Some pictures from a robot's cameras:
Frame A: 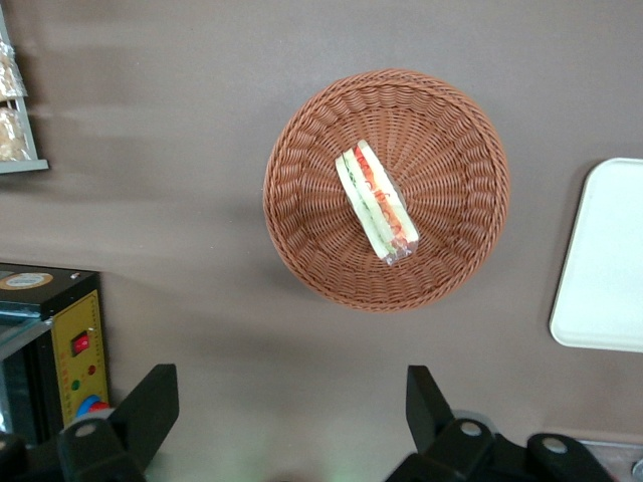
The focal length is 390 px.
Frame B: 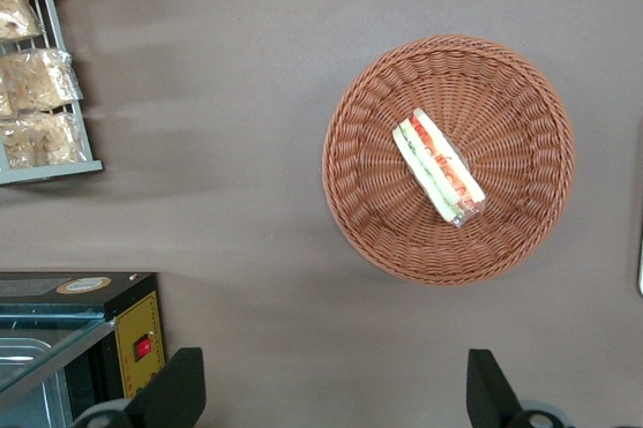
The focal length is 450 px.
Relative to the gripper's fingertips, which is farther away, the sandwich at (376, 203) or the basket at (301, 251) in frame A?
The basket

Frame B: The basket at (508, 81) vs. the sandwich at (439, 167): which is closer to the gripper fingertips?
The sandwich

